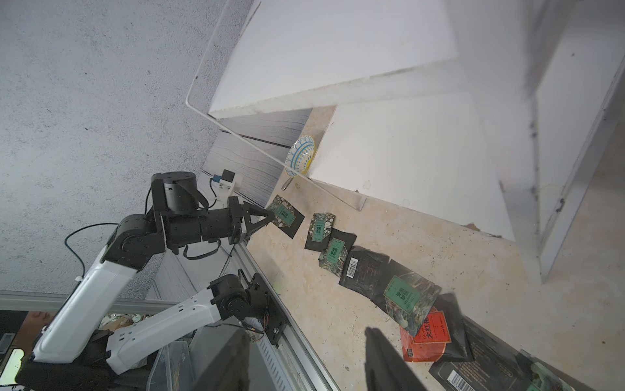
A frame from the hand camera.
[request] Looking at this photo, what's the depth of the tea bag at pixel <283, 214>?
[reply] It's 50.9 cm away.
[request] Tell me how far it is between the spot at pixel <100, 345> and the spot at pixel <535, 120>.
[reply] Around 60.9 cm, point to point.
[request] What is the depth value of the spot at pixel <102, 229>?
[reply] The depth is 58.1 cm.
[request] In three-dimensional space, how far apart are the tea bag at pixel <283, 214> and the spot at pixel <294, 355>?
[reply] Somewhere around 29.0 cm.
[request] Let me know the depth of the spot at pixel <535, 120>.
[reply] The spot at pixel <535, 120> sits about 5.6 cm away.
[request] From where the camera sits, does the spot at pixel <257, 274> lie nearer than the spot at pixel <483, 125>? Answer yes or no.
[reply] no
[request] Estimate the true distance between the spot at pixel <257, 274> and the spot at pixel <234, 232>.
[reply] Somewhere around 24.1 cm.
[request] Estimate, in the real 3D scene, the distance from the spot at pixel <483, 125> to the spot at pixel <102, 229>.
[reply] approx 81.4 cm
